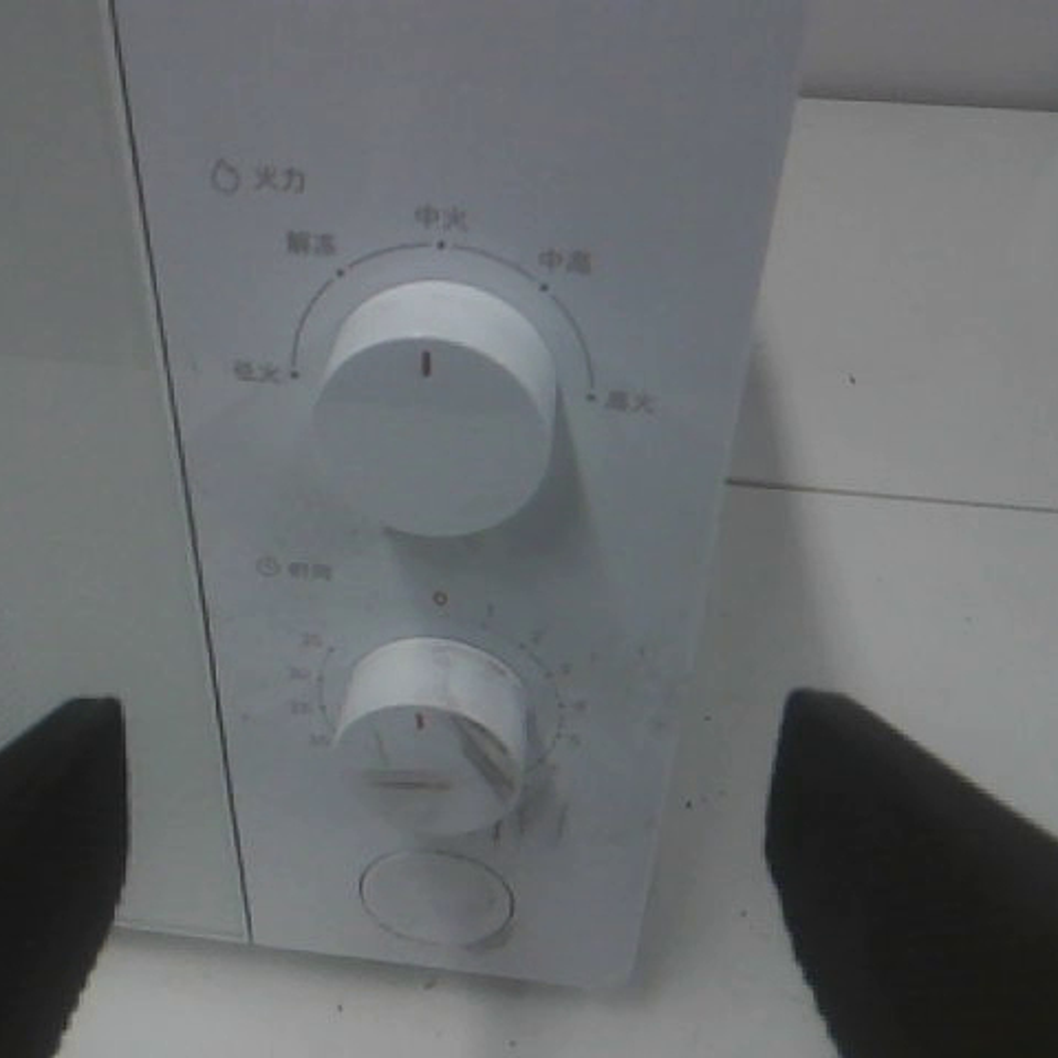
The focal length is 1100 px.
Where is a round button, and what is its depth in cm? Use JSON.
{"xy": [435, 895], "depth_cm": 25.3}
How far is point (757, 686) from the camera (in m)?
0.380
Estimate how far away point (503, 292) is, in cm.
16.7
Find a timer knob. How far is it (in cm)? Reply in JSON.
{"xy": [435, 741], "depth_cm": 20.0}
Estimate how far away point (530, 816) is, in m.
0.234
